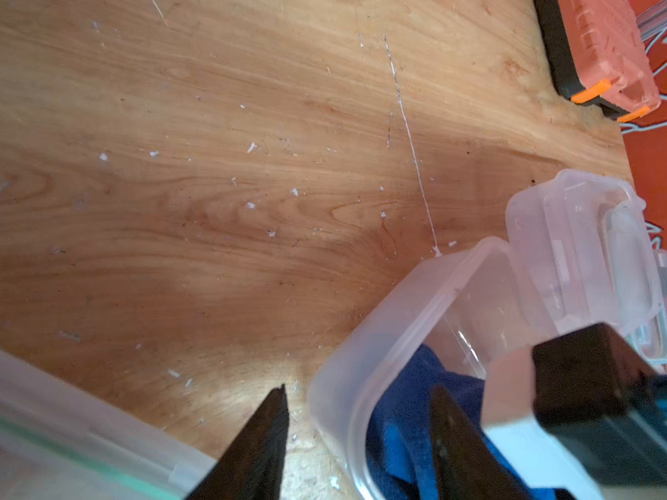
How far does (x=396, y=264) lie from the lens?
195 mm

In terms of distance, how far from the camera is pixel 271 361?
0.487 ft

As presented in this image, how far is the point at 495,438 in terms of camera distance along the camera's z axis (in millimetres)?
93

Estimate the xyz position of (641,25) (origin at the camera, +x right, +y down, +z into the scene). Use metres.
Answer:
(0.600, -0.410, 0.484)

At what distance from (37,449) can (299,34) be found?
231mm

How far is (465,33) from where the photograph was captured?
282mm

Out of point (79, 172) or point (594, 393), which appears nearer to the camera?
point (594, 393)

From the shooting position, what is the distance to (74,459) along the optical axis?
11.3 cm

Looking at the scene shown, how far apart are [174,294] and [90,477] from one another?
0.066m

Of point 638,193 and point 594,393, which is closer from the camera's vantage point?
point 594,393

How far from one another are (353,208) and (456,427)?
0.133 m

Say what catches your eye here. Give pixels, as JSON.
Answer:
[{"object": "smaller lunch box", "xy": [382, 330]}]

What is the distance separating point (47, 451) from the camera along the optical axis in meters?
0.111

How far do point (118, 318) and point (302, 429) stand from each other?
0.323ft

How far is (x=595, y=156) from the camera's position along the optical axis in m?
0.402

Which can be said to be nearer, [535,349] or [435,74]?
[535,349]

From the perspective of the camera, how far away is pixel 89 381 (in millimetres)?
118

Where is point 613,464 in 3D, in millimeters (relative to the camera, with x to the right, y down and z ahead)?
(85, 61, 80)
